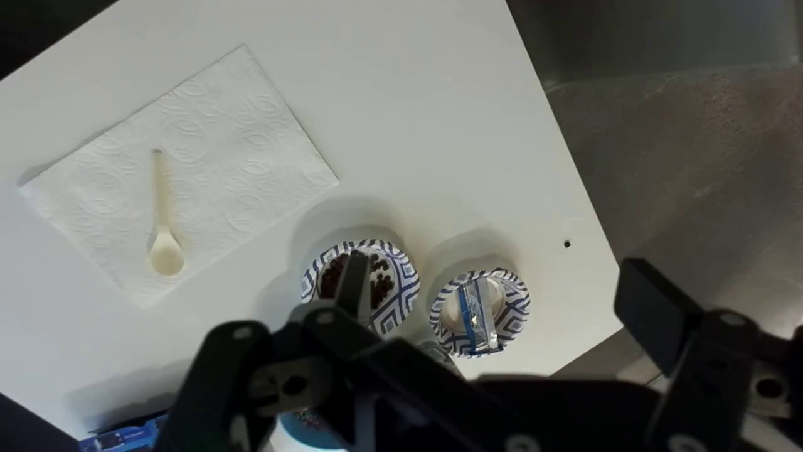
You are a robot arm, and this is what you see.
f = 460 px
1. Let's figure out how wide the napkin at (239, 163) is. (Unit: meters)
0.181 m
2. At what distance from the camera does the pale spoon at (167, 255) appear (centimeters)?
53.8 cm
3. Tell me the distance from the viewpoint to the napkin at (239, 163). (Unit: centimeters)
52.4 cm
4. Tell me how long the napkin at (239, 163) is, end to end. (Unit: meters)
0.282 m
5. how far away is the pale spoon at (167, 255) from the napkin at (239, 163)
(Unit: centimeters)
13.9 cm
